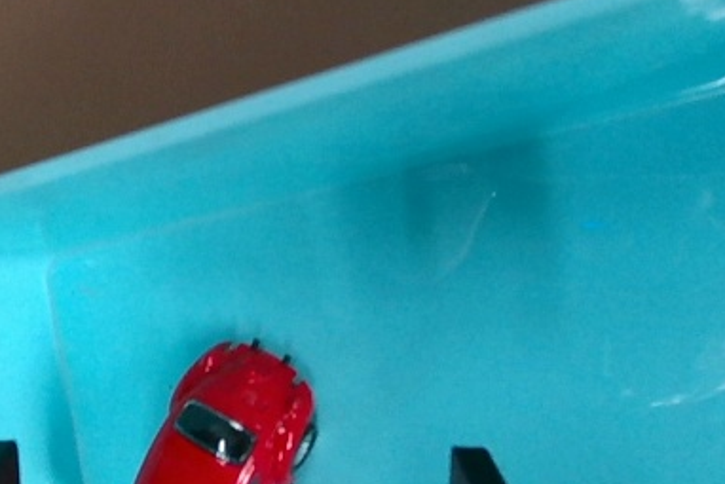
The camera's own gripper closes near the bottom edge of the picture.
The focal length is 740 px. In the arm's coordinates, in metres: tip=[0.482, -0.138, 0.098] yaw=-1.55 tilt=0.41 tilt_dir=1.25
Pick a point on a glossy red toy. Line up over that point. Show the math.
Glossy red toy: pixel (215, 481)
Spot straight below the gripper: (357, 375)
Error right in the picture ≈ -0.039 m
Error up in the picture ≈ -0.030 m
Picture right, in the arm's axes = (cos(yaw), sin(yaw)) = (cos(-1.55), sin(-1.55)) = (0.021, -1.000)
Picture up, in the arm's axes = (-sin(yaw), cos(yaw)) = (1.000, 0.021)
Move = error right × picture right + error up × picture up = -0.039 × (0.021, -1.000) + (-0.030) × (1.000, 0.021) = (-0.031, 0.038) m
Goal = tip + move = (0.482, -0.138) + (-0.031, 0.038) = (0.451, -0.100) m
Length of the move = √((-0.031)² + 0.038²) = 0.049 m
Lined up to begin with (within 0.02 m)? 0.049 ≥ 0.02, so no
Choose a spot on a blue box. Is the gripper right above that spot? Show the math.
Blue box: pixel (574, 234)
Spot straight below the gripper: (357, 375)
Error right in the picture ≈ 0.069 m
Error up in the picture ≈ 0.048 m
Picture right, in the arm's axes = (cos(yaw), sin(yaw)) = (cos(-1.55), sin(-1.55)) = (0.021, -1.000)
Picture up, in the arm's axes = (-sin(yaw), cos(yaw)) = (1.000, 0.021)
Move = error right × picture right + error up × picture up = 0.069 × (0.021, -1.000) + 0.048 × (1.000, 0.021) = (0.049, -0.068) m
Goal = tip + move = (0.482, -0.138) + (0.049, -0.068) = (0.531, -0.206) m
Length of the move = √(0.049² + (-0.068)²) = 0.084 m
Lined up (within 0.02 m)? 0.084 ≥ 0.02, so no
